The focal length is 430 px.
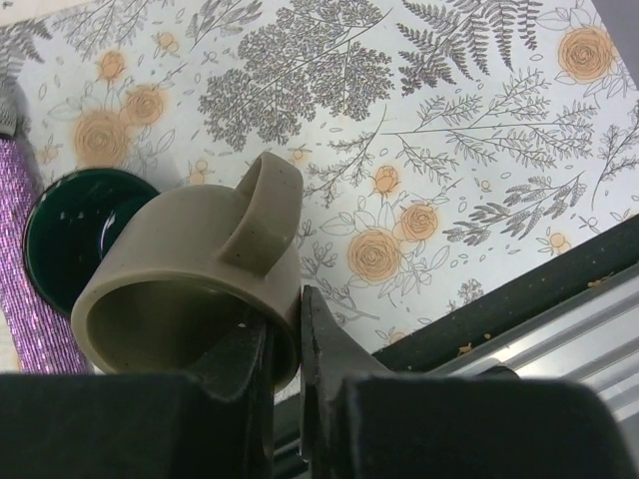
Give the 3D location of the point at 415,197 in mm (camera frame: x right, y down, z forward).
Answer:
(70, -31, 324)

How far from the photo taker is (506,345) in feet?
1.08

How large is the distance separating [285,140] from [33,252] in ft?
0.59

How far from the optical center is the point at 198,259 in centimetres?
10.8

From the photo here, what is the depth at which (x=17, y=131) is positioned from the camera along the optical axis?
0.31 metres

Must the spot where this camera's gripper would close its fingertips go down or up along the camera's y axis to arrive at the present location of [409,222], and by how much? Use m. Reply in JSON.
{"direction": "up", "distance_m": 0.033}

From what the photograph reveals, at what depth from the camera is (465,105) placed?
32.7 centimetres

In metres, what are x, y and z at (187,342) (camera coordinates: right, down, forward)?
(-0.048, 0.037, 0.151)

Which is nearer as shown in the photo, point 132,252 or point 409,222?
point 132,252

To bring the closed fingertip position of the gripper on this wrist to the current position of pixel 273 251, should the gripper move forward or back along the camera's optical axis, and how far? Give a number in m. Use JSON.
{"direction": "back", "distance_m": 0.037}

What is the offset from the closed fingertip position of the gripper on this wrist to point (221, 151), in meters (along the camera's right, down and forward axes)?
(-0.062, -0.085, 0.167)

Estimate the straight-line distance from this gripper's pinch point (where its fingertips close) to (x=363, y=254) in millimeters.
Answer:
179

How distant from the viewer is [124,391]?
3.2 cm

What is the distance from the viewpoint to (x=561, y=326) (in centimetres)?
33.2

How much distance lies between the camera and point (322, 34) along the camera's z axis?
32.0 cm

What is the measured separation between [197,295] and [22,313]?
0.20m

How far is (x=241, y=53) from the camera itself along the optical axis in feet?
1.04

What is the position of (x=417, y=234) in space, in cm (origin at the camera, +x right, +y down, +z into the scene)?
(7.2, -0.4, 32.4)

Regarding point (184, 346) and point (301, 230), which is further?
point (301, 230)

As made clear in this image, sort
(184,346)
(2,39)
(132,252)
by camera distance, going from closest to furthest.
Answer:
(132,252) < (184,346) < (2,39)

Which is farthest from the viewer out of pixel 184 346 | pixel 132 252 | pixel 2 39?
pixel 2 39

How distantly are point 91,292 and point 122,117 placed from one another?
0.24 m

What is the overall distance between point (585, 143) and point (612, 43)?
77 millimetres

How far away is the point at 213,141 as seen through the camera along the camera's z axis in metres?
0.32

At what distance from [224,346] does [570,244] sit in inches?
12.51

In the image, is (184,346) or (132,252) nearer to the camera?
(132,252)

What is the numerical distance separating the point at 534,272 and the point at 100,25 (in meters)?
0.37
